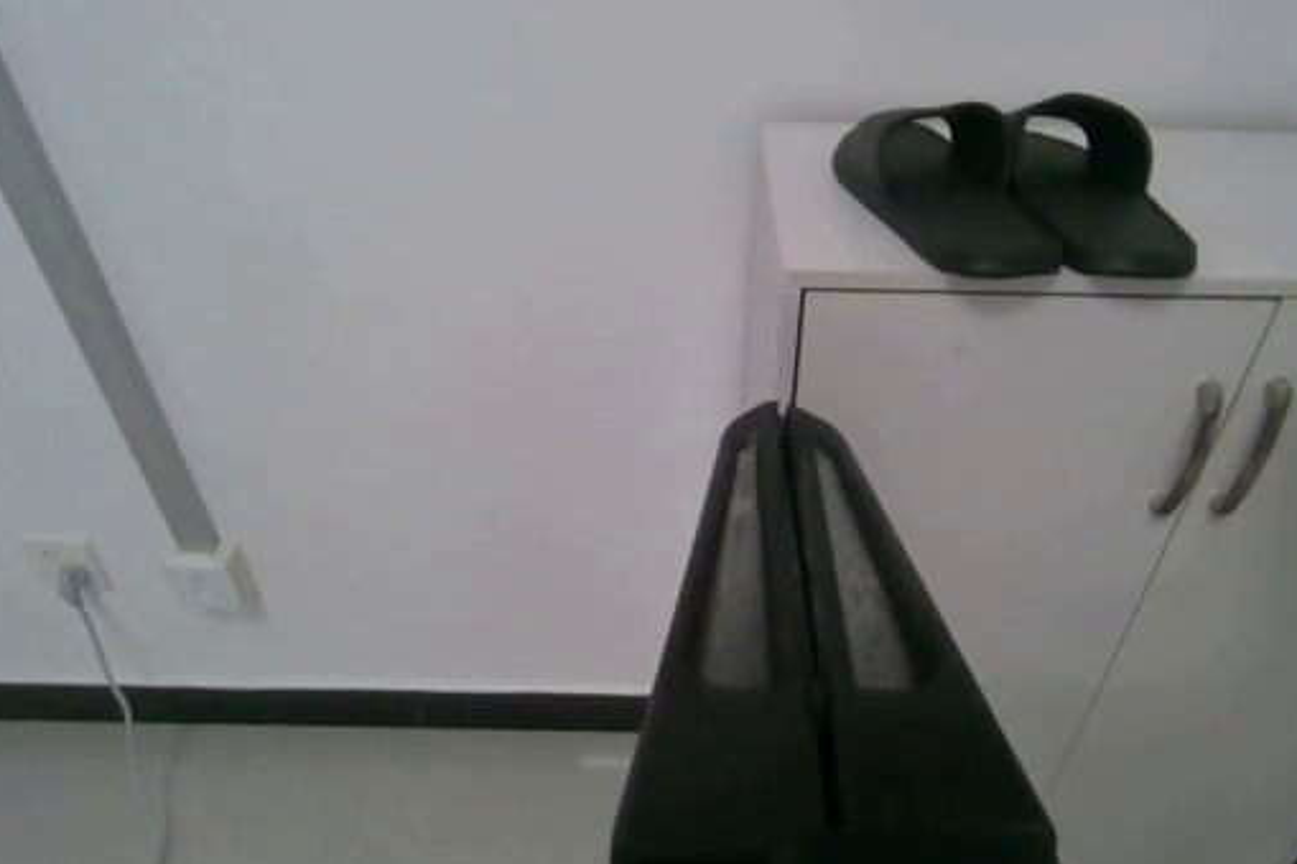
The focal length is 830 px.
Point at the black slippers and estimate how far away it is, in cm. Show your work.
Pixel: (1017, 187)
Opposite edges: (844, 186), (1145, 186)
Apparent size = 1145 - 844 = 301 px
Actual size ≈ 14.5 cm
Depth = focal length · actual size / apparent size = 830 · 14.5 / 301 = 40.0 cm
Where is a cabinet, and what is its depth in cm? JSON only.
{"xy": [997, 485], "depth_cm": 41.0}
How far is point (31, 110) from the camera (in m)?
0.525
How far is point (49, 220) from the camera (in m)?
0.554
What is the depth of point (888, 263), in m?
0.341
